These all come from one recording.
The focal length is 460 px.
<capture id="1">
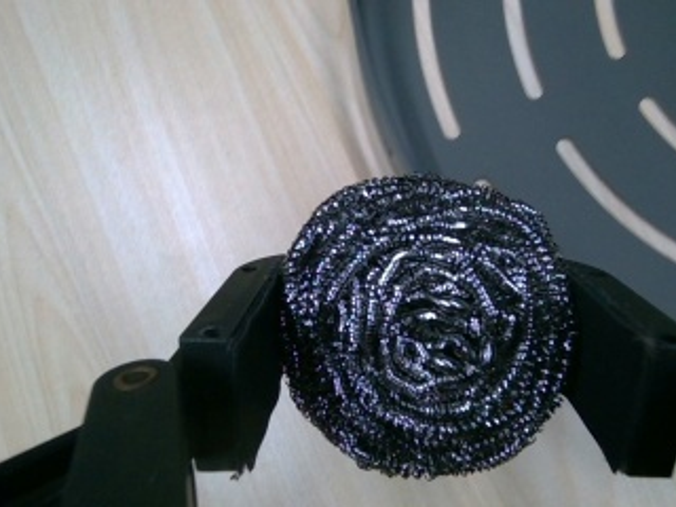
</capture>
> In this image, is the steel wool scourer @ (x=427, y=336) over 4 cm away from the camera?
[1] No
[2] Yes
2
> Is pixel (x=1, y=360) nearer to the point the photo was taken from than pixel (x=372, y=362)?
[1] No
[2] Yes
1
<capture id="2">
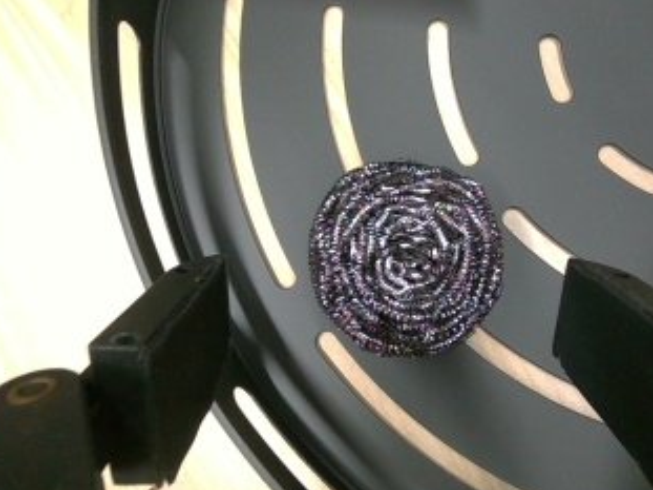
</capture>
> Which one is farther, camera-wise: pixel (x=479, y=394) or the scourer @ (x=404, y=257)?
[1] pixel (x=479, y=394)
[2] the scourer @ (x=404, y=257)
1
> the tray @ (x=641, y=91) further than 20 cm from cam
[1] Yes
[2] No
2
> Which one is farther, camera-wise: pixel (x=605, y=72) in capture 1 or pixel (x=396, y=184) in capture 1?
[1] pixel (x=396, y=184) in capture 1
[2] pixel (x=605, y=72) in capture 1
2
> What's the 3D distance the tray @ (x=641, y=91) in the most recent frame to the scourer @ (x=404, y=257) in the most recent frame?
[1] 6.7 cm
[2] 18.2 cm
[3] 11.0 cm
3
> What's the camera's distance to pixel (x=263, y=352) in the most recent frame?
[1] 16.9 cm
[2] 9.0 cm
1
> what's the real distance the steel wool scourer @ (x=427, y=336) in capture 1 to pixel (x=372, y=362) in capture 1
0.9 cm
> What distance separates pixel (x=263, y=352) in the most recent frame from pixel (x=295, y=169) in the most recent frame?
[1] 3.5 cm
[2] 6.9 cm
2
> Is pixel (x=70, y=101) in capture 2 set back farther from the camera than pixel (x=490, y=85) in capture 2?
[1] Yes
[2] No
1
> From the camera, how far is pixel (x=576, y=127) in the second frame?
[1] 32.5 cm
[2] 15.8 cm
2
